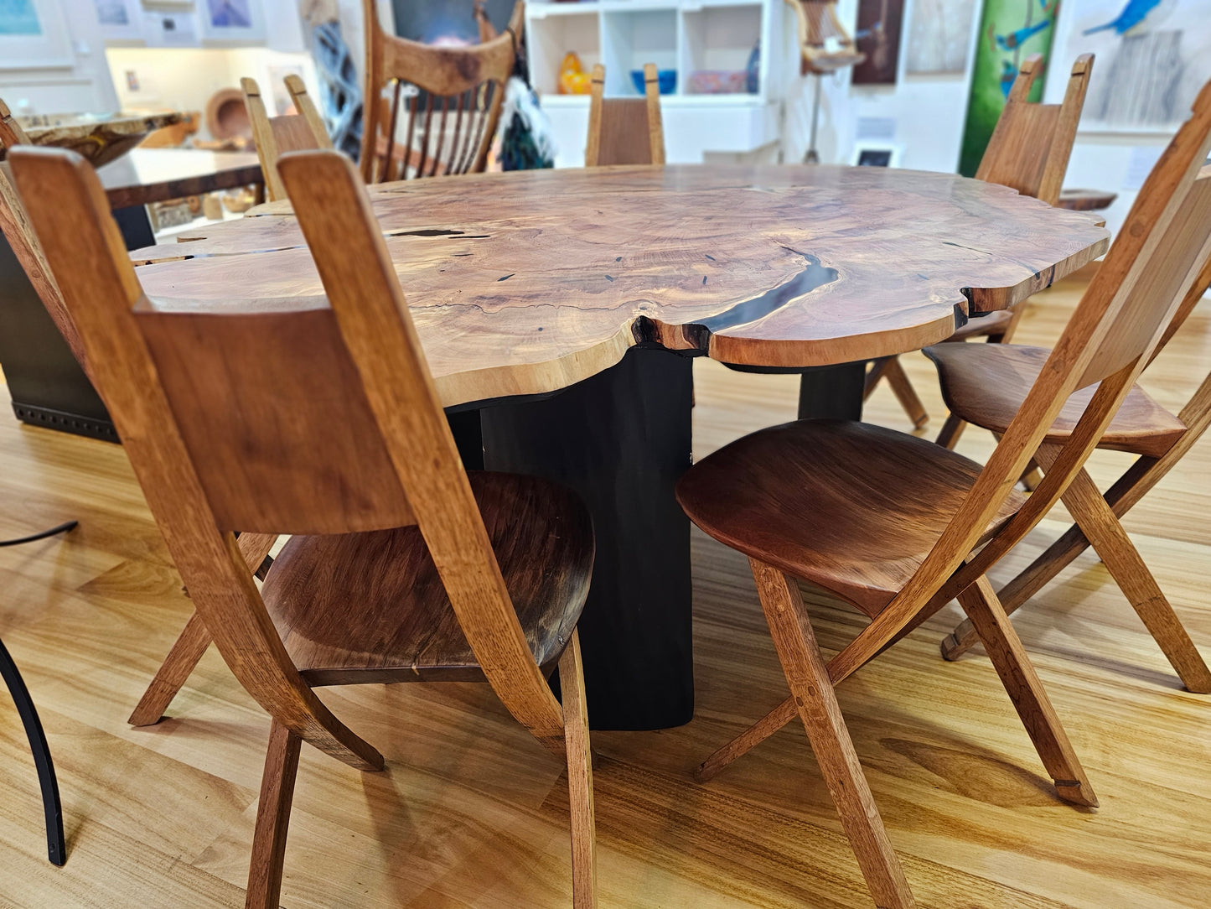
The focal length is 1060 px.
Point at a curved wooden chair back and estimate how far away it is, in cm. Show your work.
Position in the image: (256, 402)
Endpoints: (52, 149), (546, 740)
Apparent span = sqrt((546 - 52)**2 + (740 - 149)**2) = 770 px
Real span ~ 77.5 cm
Distance = focal length * real span / apparent span = 1060 * 77.5 / 770 = 106.7 cm
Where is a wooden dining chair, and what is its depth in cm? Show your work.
Position in the image: (1020, 170)
Endpoints: (914, 428), (1085, 54)
Apparent span = sqrt((1085 - 914)**2 + (428 - 54)**2) = 411 px
Real span ~ 94.9 cm
Distance = focal length * real span / apparent span = 1060 * 94.9 / 411 = 244.8 cm
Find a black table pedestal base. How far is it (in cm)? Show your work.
Position in the image: (630, 526)
Endpoints: (597, 377), (652, 726)
Apparent span = sqrt((652 - 597)**2 + (726 - 377)**2) = 353 px
Real span ~ 58.7 cm
Distance = focal length * real span / apparent span = 1060 * 58.7 / 353 = 176.3 cm
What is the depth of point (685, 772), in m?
1.801
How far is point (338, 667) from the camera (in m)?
1.315
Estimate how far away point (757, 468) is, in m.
1.671
